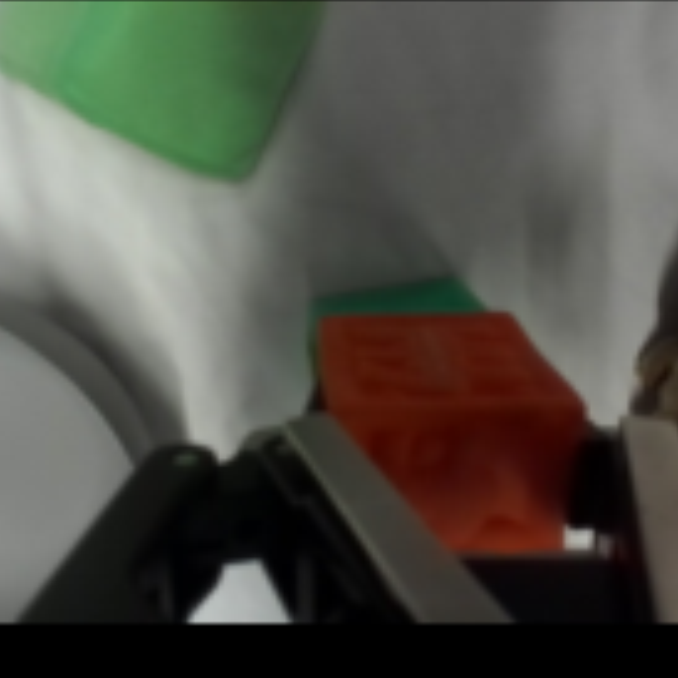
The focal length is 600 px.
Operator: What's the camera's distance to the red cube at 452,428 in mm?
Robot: 122 millimeters
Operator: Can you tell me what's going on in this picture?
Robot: A robot gripper has its fingers around a red-orange block above a pale surface, with green objects nearby and a round grey-white shape at the left.
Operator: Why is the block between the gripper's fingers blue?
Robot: It isn't blue; it's red-orange.
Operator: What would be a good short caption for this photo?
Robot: Gripper around a red block, green objects nearby
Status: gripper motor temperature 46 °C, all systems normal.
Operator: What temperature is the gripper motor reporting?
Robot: 46 °C
